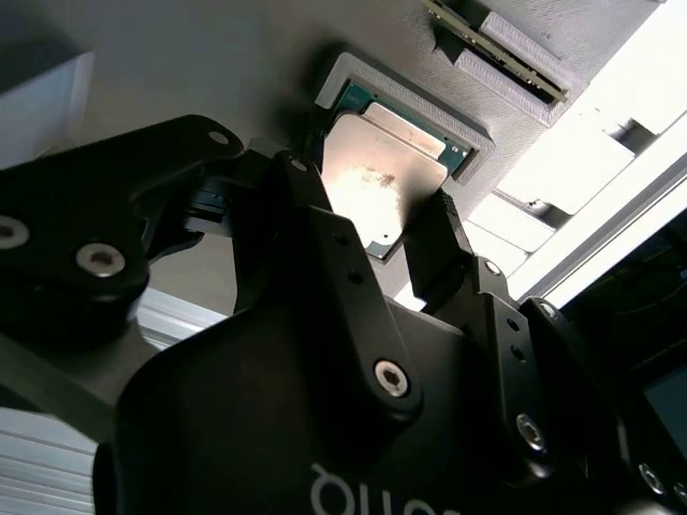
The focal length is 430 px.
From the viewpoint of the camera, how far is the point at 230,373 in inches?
2.51

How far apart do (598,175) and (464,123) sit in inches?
2.63

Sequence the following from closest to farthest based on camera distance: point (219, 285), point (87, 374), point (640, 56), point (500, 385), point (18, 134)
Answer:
point (87, 374) → point (500, 385) → point (18, 134) → point (640, 56) → point (219, 285)

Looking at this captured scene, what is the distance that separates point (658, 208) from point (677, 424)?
3.842 ft

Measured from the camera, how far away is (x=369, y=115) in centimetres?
13.0

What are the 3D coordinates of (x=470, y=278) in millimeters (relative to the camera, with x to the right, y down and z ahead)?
(38, 7, 123)

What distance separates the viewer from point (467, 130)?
0.134m

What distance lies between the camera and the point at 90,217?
6.8 centimetres

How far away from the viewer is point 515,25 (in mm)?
124

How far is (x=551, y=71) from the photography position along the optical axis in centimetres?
10.8

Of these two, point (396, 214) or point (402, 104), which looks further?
point (396, 214)

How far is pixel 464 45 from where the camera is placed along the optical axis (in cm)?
10.9

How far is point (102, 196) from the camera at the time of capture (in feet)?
0.240

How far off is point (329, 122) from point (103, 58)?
0.074 meters

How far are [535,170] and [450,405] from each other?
0.114 meters

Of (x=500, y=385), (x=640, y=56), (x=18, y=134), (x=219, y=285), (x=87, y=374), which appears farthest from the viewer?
(x=219, y=285)

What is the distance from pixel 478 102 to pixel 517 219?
0.059m

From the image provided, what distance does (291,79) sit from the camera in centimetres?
13.5

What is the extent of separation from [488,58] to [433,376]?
0.082m

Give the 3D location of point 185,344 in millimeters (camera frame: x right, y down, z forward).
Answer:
(-24, 14, 66)

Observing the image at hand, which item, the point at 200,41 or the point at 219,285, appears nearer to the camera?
the point at 200,41

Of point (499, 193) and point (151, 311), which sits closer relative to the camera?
point (499, 193)

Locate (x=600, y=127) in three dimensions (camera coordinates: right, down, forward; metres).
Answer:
(0.092, -0.046, 0.150)
